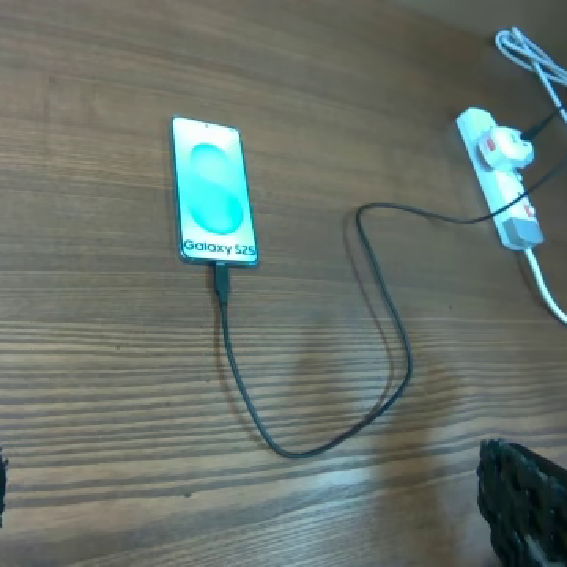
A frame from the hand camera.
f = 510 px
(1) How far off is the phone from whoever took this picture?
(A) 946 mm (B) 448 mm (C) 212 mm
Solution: B
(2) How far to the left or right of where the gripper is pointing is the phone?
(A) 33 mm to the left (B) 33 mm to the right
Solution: A
